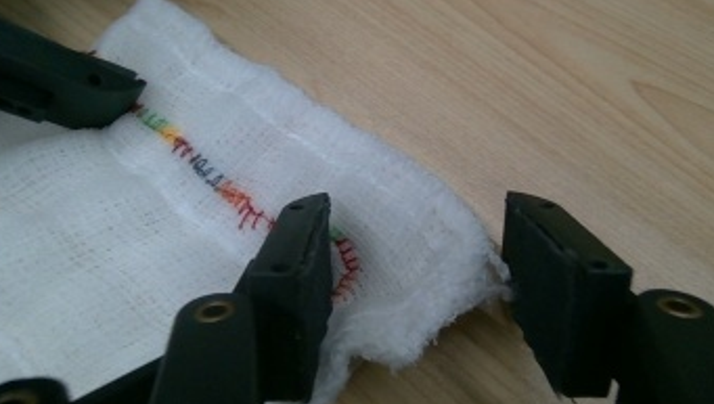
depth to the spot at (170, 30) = 5.3 inches
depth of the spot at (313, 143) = 4.0 inches
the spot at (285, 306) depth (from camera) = 2.6 inches
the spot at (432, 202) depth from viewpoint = 3.6 inches
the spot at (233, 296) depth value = 2.6 inches
